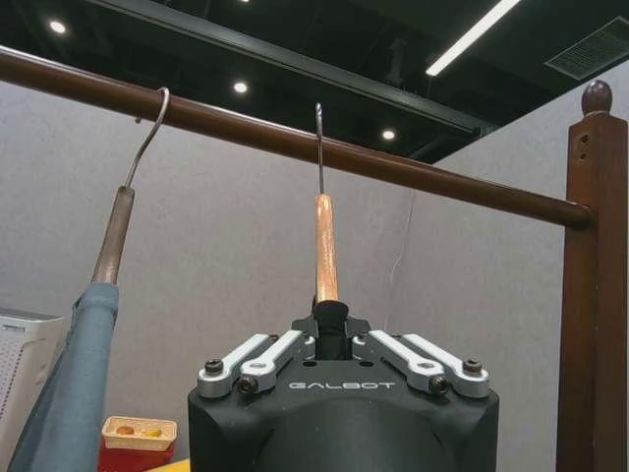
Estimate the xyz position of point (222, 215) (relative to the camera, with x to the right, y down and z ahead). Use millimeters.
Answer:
(-300, -23, 1121)

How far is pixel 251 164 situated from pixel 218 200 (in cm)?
16.3

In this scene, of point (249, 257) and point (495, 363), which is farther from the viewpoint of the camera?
point (249, 257)

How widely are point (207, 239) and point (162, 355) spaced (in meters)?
0.38

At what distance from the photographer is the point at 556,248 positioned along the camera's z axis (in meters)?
0.82

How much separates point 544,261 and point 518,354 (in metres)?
0.24

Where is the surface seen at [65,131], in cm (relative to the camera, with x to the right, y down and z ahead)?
(-83.2, -30.6, 112.9)

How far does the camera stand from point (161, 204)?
3.619 feet

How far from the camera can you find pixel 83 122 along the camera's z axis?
45.01 inches

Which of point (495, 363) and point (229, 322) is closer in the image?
point (495, 363)

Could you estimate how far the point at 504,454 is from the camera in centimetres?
81.5

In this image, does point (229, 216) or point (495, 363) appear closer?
point (495, 363)

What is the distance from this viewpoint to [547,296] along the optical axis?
0.83m

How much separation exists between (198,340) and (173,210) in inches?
16.58

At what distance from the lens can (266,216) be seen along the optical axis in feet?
3.66

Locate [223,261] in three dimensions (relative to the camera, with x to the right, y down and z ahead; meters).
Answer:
(-0.293, 0.124, 1.104)

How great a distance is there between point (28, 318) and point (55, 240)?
10.66 inches

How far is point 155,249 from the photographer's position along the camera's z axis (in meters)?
1.07

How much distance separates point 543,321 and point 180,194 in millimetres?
1099

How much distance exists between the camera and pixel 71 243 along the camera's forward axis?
3.454ft

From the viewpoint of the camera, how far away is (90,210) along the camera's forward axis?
109.1 centimetres
